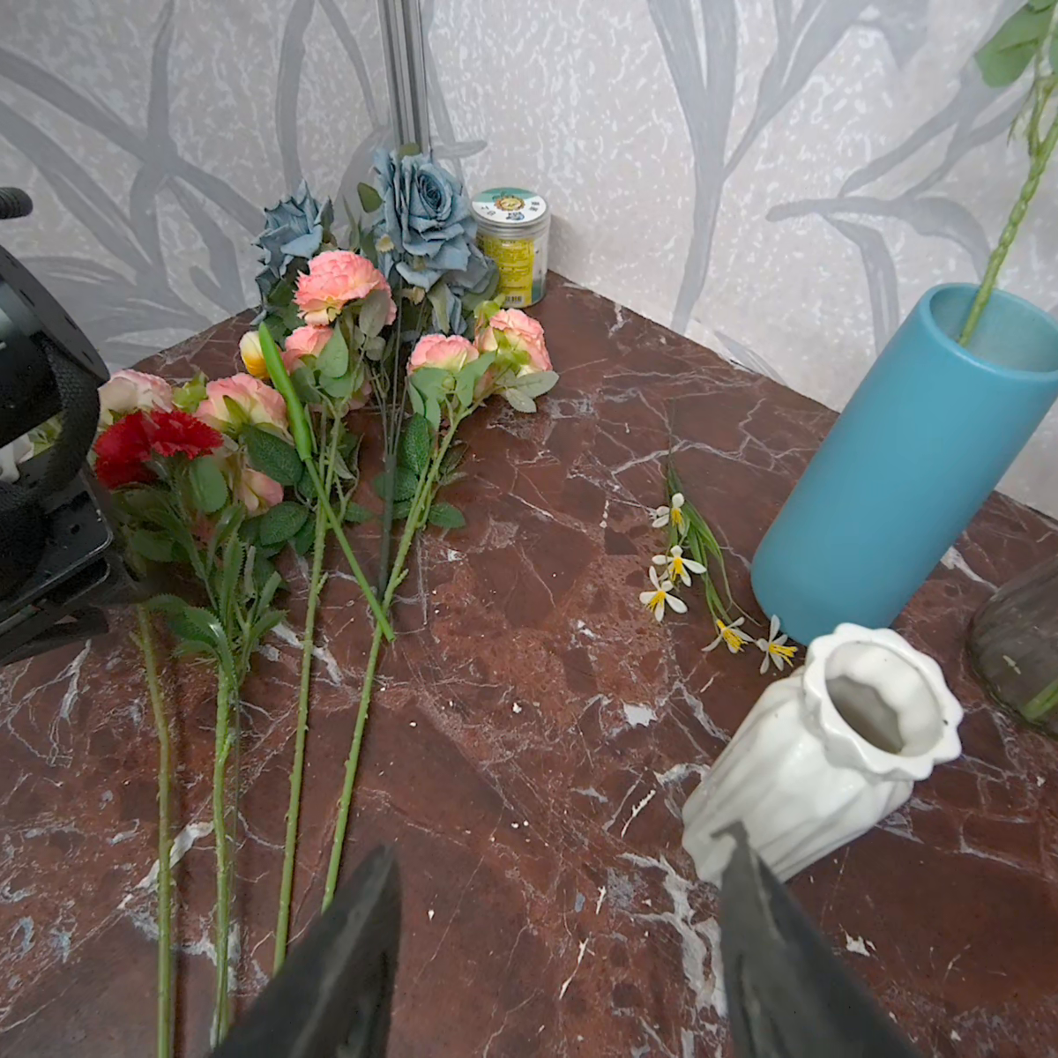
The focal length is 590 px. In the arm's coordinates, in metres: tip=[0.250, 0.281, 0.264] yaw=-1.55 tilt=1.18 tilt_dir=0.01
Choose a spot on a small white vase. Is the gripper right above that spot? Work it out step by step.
Small white vase: at (825, 742)
Spot straight below the gripper: (546, 1019)
Gap right in the picture ≈ 0.092 m
Gap up in the picture ≈ 0.059 m
Picture right, in the arm's axes = (cos(yaw), sin(yaw)) = (cos(-1.55), sin(-1.55)) = (0.021, -1.000)
Picture up, in the arm's axes = (-sin(yaw), cos(yaw)) = (1.000, 0.021)
Move = gap right × picture right + gap up × picture up = 0.092 × (0.021, -1.000) + 0.059 × (1.000, 0.021) = (0.061, -0.091) m
New position = tip + move = (0.250, 0.281) + (0.061, -0.091) = (0.311, 0.190) m
Distance to move = √(0.061² + (-0.091)²) = 0.110 m
Lined up (within 0.02 m)? 0.110 ≥ 0.02, so no
